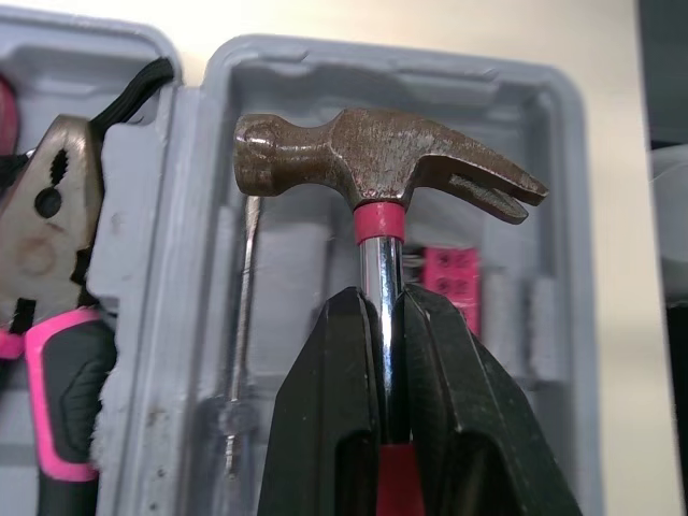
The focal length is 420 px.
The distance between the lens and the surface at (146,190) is 118 mm.
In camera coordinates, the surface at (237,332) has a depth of 118 mm.
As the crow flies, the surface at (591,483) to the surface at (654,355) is 57 mm.
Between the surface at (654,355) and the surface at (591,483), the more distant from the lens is the surface at (654,355).
